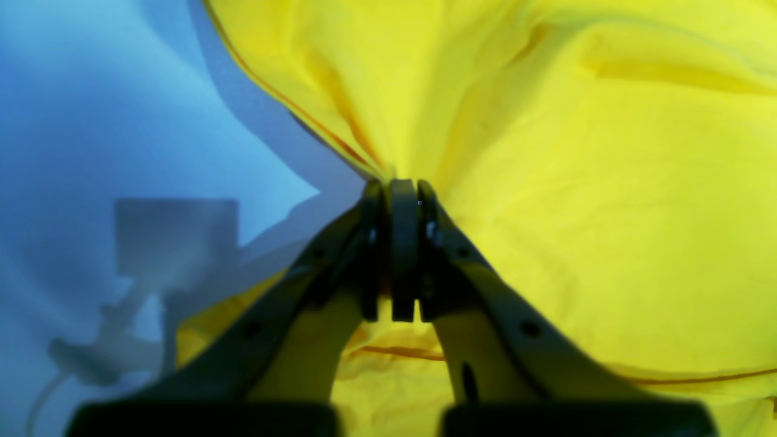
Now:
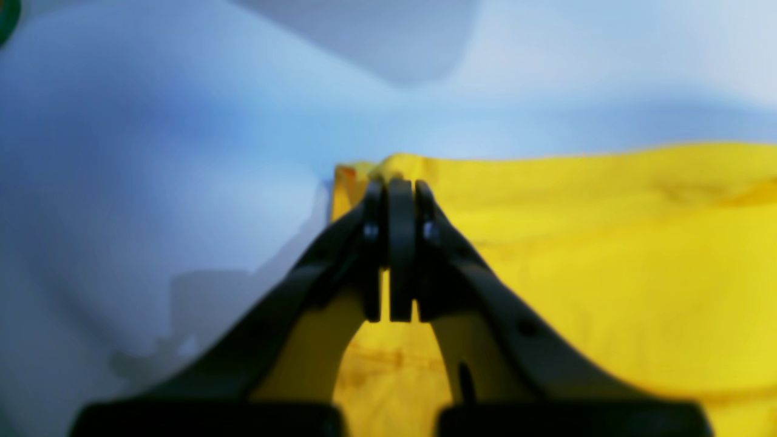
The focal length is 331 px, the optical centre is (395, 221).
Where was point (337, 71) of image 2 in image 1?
out of view
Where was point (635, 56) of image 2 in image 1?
out of view
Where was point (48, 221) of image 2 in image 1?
out of view
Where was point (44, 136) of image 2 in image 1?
out of view
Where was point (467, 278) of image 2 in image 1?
on the gripper
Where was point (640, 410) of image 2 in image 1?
on the gripper
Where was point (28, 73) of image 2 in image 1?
out of view
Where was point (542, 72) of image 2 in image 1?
out of view
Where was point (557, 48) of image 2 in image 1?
out of view
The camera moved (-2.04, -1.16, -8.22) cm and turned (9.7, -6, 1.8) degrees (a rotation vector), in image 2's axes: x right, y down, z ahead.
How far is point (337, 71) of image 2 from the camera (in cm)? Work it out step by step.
Match in image 1: out of view, so can't triangulate
Estimated depth ≈ 22.7 cm
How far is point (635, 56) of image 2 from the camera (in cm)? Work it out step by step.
Match in image 1: out of view, so can't triangulate
Estimated depth ≈ 23.2 cm
